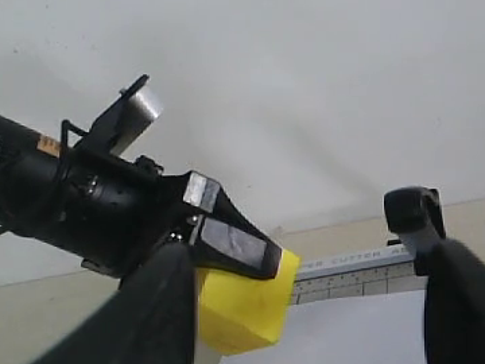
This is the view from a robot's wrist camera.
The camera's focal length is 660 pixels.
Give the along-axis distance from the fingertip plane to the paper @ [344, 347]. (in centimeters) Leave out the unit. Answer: 30.6
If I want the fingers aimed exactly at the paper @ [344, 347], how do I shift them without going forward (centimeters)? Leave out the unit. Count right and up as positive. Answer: 2.7, -27.1
